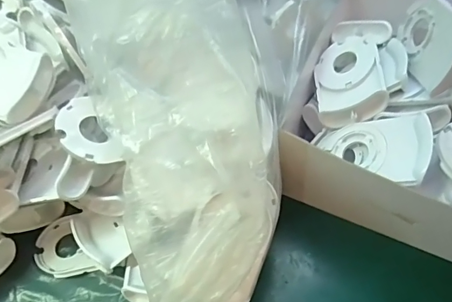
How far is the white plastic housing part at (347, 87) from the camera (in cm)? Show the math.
Edges: (351, 36), (351, 123)
Physical size ≈ 7.6 cm
Apparent size = 123 - 36 = 87 px
Focal length ≈ 410 px
Distance from the camera = focal length * physical size / apparent size = 410 * 7.6 / 87 = 35.8 cm
